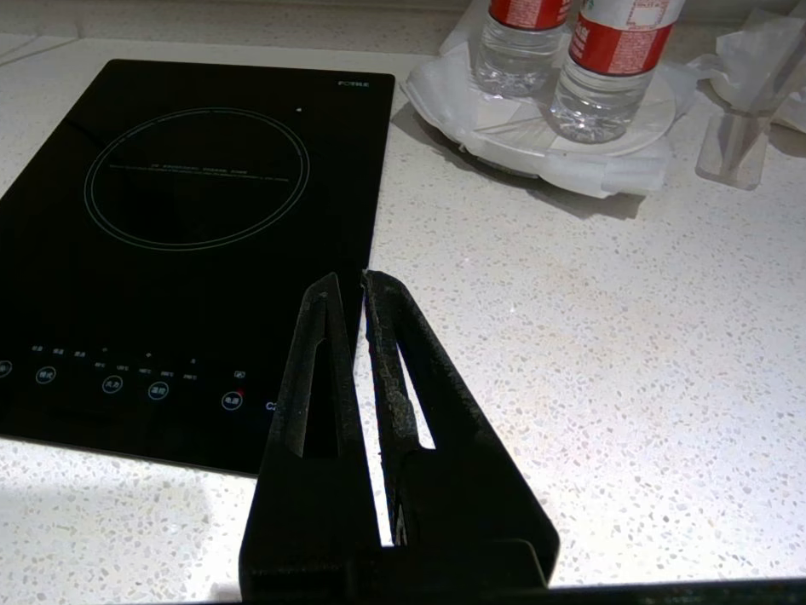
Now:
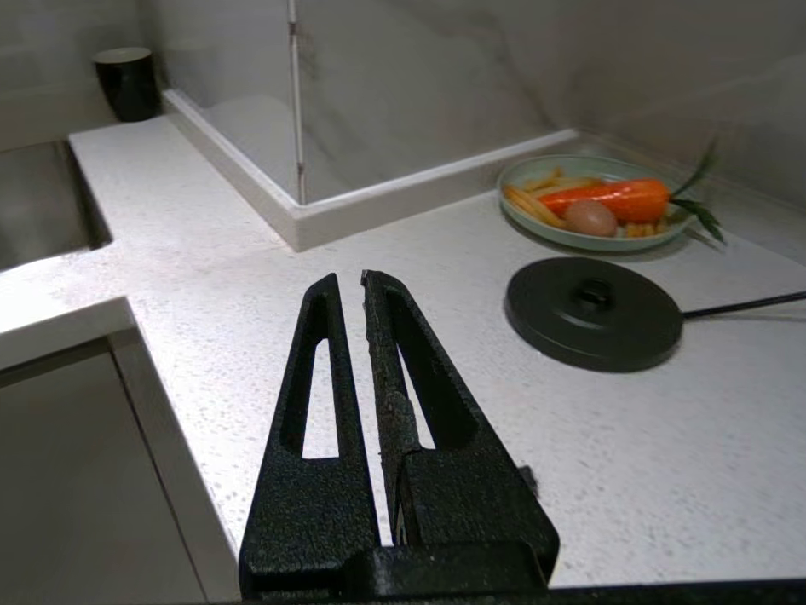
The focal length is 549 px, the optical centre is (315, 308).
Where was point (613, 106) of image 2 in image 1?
out of view
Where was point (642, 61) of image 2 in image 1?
out of view
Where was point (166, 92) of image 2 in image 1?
out of view
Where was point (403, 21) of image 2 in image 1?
out of view
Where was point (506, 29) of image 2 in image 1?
out of view
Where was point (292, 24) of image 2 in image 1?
out of view
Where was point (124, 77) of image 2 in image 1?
out of view
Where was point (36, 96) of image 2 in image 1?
out of view
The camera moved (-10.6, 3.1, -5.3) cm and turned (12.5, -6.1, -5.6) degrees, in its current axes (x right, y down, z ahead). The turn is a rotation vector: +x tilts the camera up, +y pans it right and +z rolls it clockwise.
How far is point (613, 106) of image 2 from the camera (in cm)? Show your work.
In image 1: out of view, so can't triangulate
Estimated depth ≈ 65.3 cm
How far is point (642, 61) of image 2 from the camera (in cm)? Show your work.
In image 1: out of view, so can't triangulate
Estimated depth ≈ 60.0 cm
